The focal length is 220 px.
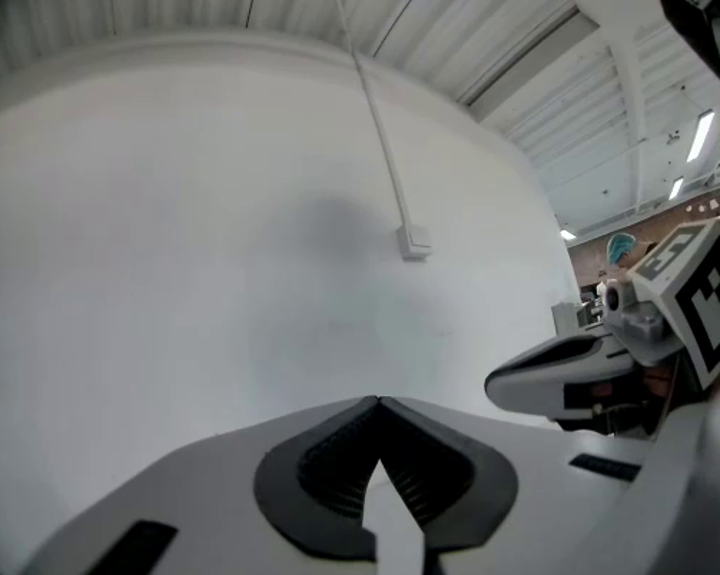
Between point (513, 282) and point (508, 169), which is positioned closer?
point (513, 282)

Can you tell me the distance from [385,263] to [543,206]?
6.015 ft

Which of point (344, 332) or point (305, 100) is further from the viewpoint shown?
point (305, 100)

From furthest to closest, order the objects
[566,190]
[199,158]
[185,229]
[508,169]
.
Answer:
[566,190] > [508,169] > [199,158] > [185,229]

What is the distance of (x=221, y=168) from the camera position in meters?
0.420

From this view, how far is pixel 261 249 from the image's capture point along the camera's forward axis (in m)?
0.419

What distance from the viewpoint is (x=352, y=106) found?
0.657 metres

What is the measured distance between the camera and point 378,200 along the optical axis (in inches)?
22.74

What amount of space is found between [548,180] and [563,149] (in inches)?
22.90

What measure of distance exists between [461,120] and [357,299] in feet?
4.583

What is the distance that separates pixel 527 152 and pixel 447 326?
246.7 cm

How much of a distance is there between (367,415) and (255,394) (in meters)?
0.347

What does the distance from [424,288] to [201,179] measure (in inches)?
23.70

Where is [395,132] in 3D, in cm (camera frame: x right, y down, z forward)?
(12.5, -59.3, 71.2)

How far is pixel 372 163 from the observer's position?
2.002 feet

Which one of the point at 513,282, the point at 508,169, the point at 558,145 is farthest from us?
the point at 558,145

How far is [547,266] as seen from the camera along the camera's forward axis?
3.551ft

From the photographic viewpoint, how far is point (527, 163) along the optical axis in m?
1.590

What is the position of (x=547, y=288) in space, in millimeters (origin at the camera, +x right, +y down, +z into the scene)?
(1089, 0, 997)

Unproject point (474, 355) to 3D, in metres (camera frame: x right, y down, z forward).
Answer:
(0.350, 0.211, 0.592)

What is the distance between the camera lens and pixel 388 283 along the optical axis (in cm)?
52.1

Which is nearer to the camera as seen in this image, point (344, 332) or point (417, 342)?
point (344, 332)

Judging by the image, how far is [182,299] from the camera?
33.8cm
